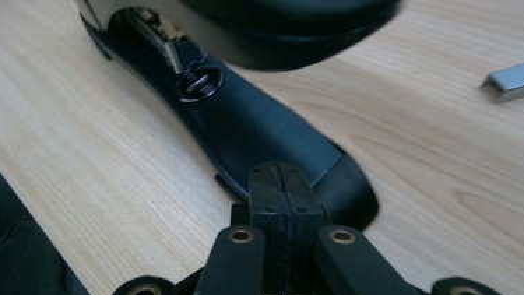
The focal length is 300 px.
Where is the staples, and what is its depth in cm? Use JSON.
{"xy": [516, 78], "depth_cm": 14.6}
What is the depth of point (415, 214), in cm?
12.9
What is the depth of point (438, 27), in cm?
18.4
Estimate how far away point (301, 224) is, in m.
0.072
